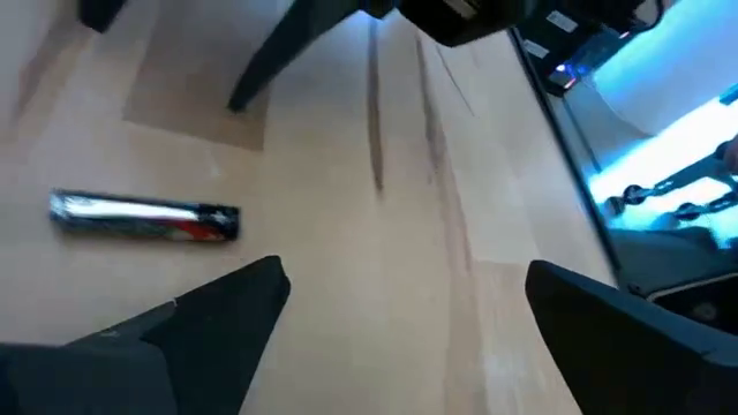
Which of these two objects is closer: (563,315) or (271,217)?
(563,315)

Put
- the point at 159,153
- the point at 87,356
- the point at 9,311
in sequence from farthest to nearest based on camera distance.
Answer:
the point at 159,153 → the point at 9,311 → the point at 87,356

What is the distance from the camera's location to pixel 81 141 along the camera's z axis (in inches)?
4.98

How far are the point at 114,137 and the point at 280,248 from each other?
0.233ft

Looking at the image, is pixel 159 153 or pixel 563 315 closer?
pixel 563 315

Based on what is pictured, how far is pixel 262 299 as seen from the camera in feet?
0.302

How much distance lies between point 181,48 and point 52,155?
0.076 m

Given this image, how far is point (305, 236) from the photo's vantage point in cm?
14.6

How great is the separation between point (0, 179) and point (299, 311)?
0.323 feet

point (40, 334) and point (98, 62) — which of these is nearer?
point (40, 334)

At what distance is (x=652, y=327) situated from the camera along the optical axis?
0.070 m

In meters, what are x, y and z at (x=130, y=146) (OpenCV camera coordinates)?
(-0.087, -0.023, 0.133)

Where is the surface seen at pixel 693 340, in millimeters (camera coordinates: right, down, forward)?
(55, 22, 63)

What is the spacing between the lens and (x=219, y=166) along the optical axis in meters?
0.145

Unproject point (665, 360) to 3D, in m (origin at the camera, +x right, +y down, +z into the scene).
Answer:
(0.053, 0.027, 0.067)

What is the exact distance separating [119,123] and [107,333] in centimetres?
10.3

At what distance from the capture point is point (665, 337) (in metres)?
0.067

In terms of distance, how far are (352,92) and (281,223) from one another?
9.8cm

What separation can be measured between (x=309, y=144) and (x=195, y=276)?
79 mm

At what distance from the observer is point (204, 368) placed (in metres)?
0.069

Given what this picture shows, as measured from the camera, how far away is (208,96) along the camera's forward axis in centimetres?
16.1

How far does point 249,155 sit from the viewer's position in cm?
15.5

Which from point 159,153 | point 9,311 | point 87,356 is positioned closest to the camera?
point 87,356
